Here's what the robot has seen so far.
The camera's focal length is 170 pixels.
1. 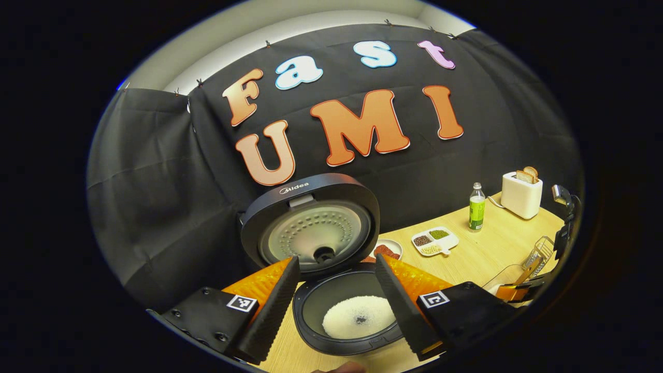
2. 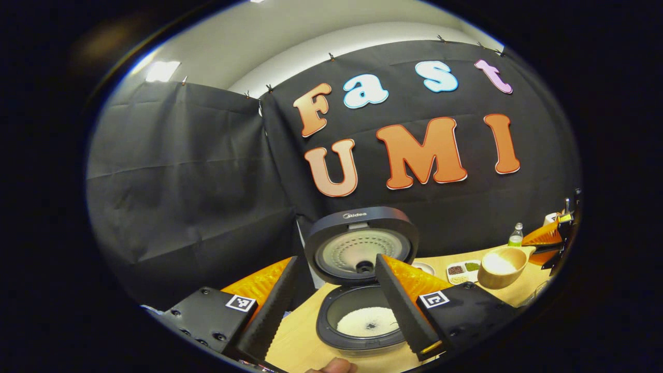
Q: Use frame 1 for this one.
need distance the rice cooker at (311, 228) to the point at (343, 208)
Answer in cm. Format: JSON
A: {"answer_cm": 6.6}
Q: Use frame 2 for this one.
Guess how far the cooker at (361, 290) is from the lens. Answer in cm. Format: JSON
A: {"answer_cm": 36.2}
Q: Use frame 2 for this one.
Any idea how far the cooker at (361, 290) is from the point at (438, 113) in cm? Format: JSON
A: {"answer_cm": 76.7}
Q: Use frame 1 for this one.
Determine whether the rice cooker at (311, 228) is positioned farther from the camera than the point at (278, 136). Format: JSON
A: {"answer": false}
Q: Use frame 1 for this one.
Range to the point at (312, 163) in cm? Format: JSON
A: {"answer_cm": 67.6}
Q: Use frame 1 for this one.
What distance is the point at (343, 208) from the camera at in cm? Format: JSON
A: {"answer_cm": 24.3}
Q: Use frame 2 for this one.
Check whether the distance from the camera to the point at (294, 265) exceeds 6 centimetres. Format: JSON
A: {"answer": true}
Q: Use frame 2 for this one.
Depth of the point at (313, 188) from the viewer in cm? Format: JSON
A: {"answer_cm": 102.1}
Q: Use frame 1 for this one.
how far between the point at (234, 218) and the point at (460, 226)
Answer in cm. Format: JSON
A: {"answer_cm": 117.0}
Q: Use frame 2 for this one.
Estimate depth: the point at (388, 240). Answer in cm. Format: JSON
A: {"answer_cm": 29.3}
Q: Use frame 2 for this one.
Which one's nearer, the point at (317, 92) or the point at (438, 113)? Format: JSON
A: {"answer": "point at (438, 113)"}
